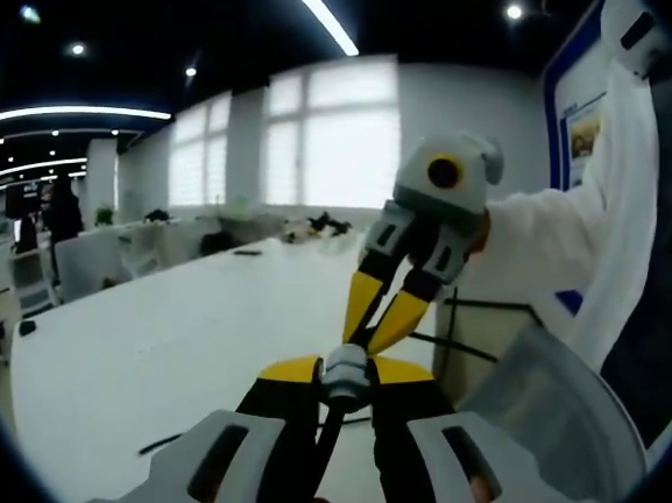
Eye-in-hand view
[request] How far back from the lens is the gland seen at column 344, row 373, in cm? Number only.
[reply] 8.9
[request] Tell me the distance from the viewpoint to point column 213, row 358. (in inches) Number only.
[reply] 18.3
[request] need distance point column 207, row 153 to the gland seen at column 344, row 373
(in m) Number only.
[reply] 3.762
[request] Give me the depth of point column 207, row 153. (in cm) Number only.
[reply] 301.5
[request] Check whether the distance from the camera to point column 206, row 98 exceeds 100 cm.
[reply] yes
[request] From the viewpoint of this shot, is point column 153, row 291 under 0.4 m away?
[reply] no
